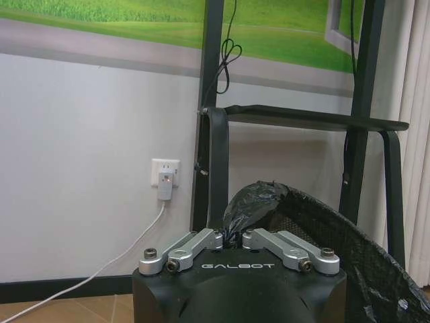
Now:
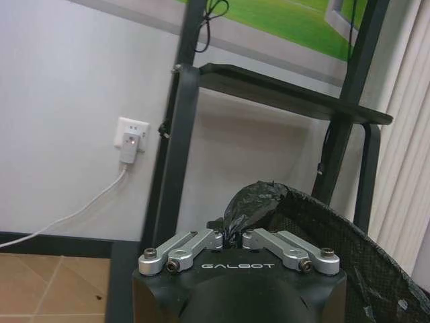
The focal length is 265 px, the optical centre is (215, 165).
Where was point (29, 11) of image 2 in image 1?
[68, 80]
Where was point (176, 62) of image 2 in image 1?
[200, 103]
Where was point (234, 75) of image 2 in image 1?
[259, 112]
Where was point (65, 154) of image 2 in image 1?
[109, 200]
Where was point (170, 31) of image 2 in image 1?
[191, 75]
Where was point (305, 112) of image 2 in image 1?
[323, 128]
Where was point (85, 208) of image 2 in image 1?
[132, 246]
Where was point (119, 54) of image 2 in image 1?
[146, 103]
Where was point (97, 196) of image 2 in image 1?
[141, 234]
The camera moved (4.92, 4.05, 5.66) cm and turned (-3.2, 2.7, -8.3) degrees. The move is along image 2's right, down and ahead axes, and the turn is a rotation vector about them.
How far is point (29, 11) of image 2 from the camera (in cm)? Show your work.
Same point in image 1: (68, 80)
Lens distortion: small
With the camera's turn undone = (68, 80) rotated by (3.2, -2.7, 8.3) degrees = (63, 38)
Parallax in x = 63 − 29 = 34 px
Pixels from centre = 63 − 215 = -152 px
Depth = (focal length × move right − pixels from centre × move ahead) / parallax = (265 × 4.92 − (-152) × 5.66) / 34 = (1303.8 − (-860.32)) / 34 = 2164.12 / 34 = 63.7 cm
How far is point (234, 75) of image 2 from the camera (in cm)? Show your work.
Same point in image 1: (259, 112)
Lens distortion: small
With the camera's turn undone = (259, 112) rotated by (3.2, -2.7, 8.3) degrees = (255, 103)
Parallax in y = 103 − 75 = 28 px
Pixels from centre = 103 − 165 = -62 px
Depth = (focal length × move down − pixels from centre × move ahead) / parallax = (265 × 4.05 − (-62) × 5.66) / 28 = (1073.25 − (-350.92)) / 28 = 1424.17 / 28 = 50.9 cm
